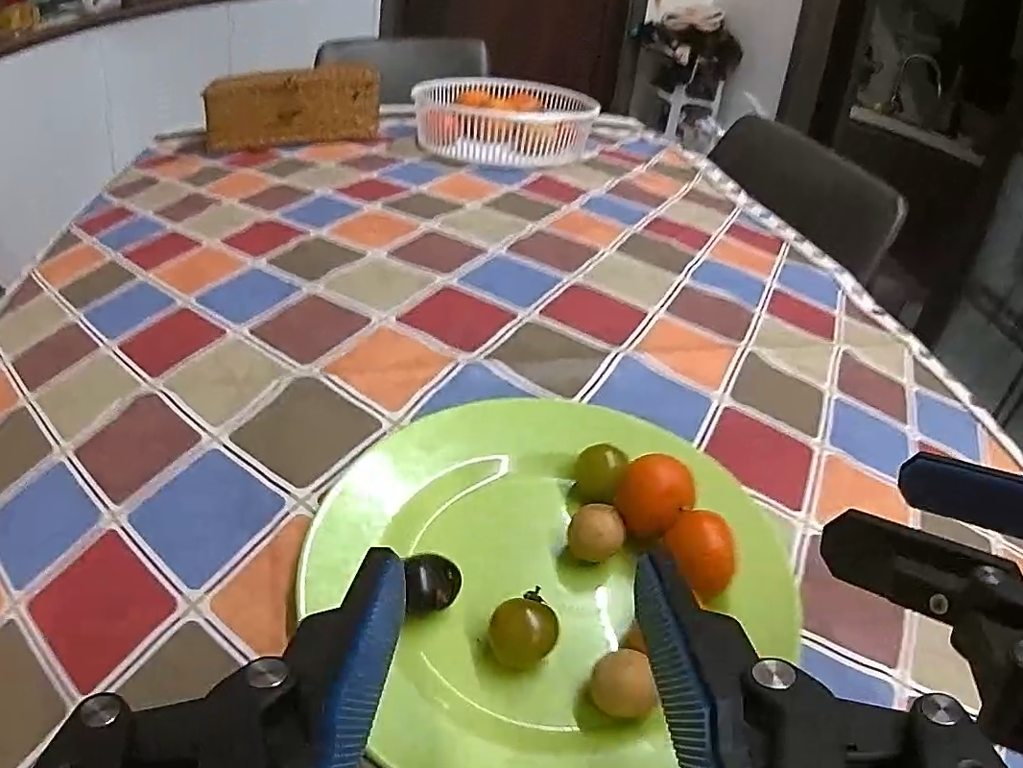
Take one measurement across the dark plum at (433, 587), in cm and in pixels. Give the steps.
True size ≈ 2.4 cm
Edges: (432, 553), (434, 613)
Apparent size = √((434 - 432)² + (613 - 553)²) = 60 px
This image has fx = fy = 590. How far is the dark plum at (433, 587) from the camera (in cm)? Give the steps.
Depth = focal length × true size / apparent size = 590 × 2.4 / 60 = 23.6 cm
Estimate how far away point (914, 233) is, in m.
2.019
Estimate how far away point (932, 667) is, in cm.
23.1
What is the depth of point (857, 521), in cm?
13.2
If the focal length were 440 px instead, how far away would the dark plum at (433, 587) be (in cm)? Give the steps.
Depth = focal length × true size / apparent size = 440 × 2.4 / 60 = 17.6 cm
